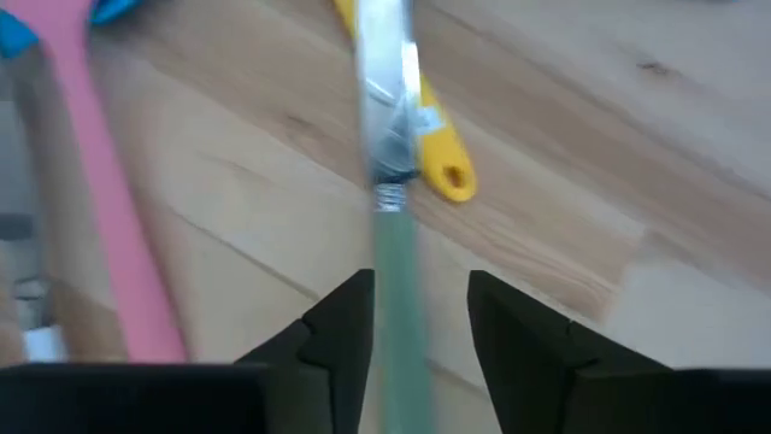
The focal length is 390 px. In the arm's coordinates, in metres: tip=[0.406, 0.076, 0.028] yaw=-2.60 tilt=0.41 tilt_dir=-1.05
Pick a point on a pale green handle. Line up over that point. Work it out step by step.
Pale green handle: pixel (398, 300)
Spot straight below the gripper: (412, 272)
Offset right in the image ≈ -0.005 m
Offset up in the image ≈ -0.010 m
Image right, in the arm's axes = (cos(yaw), sin(yaw)) = (cos(-2.60), sin(-2.60)) = (-0.857, -0.516)
Image up, in the arm's axes = (-sin(yaw), cos(yaw)) = (0.516, -0.857)
Move = offset right × image right + offset up × image up = -0.005 × (-0.857, -0.516) + (-0.010) × (0.516, -0.857) = (-0.001, 0.011) m
New position = tip + move = (0.406, 0.076) + (-0.001, 0.011) = (0.405, 0.087) m
Distance to move = √((-0.001)² + 0.011²) = 0.011 m
Lined up already (within 0.02 m)? 0.011 < 0.02, so yes
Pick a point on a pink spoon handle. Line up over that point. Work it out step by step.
Pink spoon handle: pixel (104, 206)
Spot straight below the gripper: (412, 272)
Offset right in the image ≈ -0.112 m
Offset up in the image ≈ 0.024 m
Image right, in the arm's axes = (cos(yaw), sin(yaw)) = (cos(-2.60), sin(-2.60)) = (-0.857, -0.516)
Image up, in the arm's axes = (-sin(yaw), cos(yaw)) = (0.516, -0.857)
Move = offset right × image right + offset up × image up = -0.112 × (-0.857, -0.516) + 0.024 × (0.516, -0.857) = (0.108, 0.037) m
New position = tip + move = (0.406, 0.076) + (0.108, 0.037) = (0.514, 0.113) m
Distance to move = √(0.108² + 0.037²) = 0.114 m
Lined up already (within 0.02 m)? 0.114 ≥ 0.02, so no
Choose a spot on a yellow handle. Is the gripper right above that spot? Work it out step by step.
Yellow handle: pixel (440, 163)
Spot straight below the gripper: (412, 272)
Offset right in the image ≈ 0.010 m
Offset up in the image ≈ 0.040 m
Image right, in the arm's axes = (cos(yaw), sin(yaw)) = (cos(-2.60), sin(-2.60)) = (-0.857, -0.516)
Image up, in the arm's axes = (-sin(yaw), cos(yaw)) = (0.516, -0.857)
Move = offset right × image right + offset up × image up = 0.010 × (-0.857, -0.516) + 0.040 × (0.516, -0.857) = (0.012, -0.039) m
New position = tip + move = (0.406, 0.076) + (0.012, -0.039) = (0.418, 0.037) m
Distance to move = √(0.012² + (-0.039)²) = 0.041 m
Lined up (within 0.02 m)? 0.041 ≥ 0.02, so no
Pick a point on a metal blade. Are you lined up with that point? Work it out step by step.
Metal blade: pixel (388, 72)
Spot straight below the gripper: (412, 272)
Offset right in the image ≈ -0.009 m
Offset up in the image ≈ 0.074 m
Image right, in the arm's axes = (cos(yaw), sin(yaw)) = (cos(-2.60), sin(-2.60)) = (-0.857, -0.516)
Image up, in the arm's axes = (-sin(yaw), cos(yaw)) = (0.516, -0.857)
Move = offset right × image right + offset up × image up = -0.009 × (-0.857, -0.516) + 0.074 × (0.516, -0.857) = (0.046, -0.059) m
New position = tip + move = (0.406, 0.076) + (0.046, -0.059) = (0.452, 0.017) m
Distance to move = √(0.046² + (-0.059)²) = 0.075 m
Lined up (within 0.02 m)? 0.075 ≥ 0.02, so no
